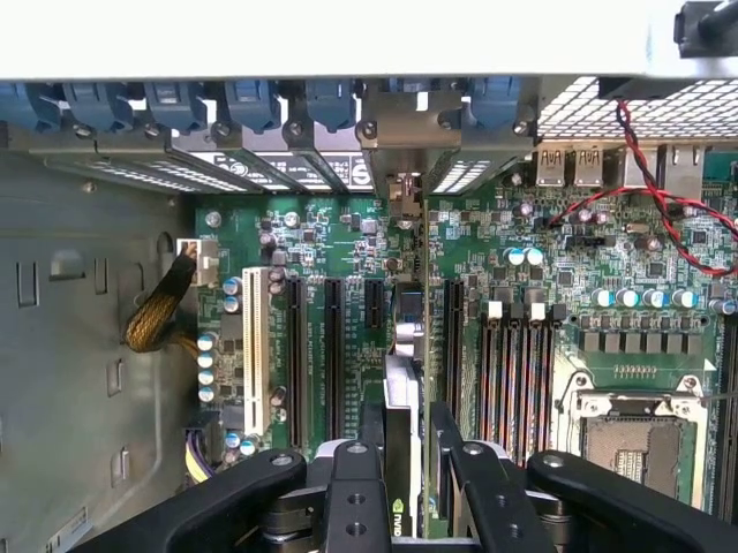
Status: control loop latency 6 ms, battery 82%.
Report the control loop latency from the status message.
6 ms
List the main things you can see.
Motherboard, graphics card, black gripper, cables, metal case, blue clips, slots
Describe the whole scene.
A black gripper reaches into an open metal computer case and holds a graphics card upright over a green motherboard. Expansion slots, memory slots and a processor socket are visible on the board. Blue clips line the back of the case, and bundled cables run along the left and upper right.
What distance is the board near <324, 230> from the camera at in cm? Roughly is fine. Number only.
24
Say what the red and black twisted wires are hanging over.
The green circuit board
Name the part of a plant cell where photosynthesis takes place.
The chloroplast
